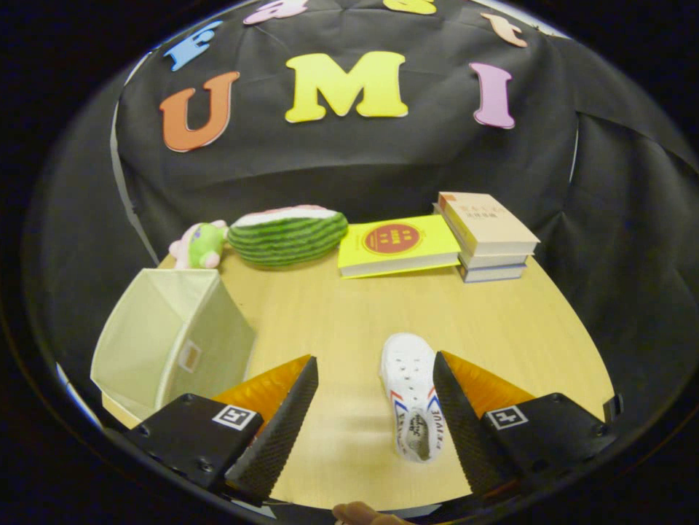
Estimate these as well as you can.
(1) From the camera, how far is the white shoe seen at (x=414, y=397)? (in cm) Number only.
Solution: 23.5
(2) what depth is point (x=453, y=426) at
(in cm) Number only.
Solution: 8.1
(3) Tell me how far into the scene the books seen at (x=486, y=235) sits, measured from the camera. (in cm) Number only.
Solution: 40.9
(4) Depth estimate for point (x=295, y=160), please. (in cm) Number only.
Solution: 62.0
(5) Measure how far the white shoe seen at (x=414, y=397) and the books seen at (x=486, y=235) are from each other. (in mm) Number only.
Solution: 364
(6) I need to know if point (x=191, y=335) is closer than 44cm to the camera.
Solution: Yes.
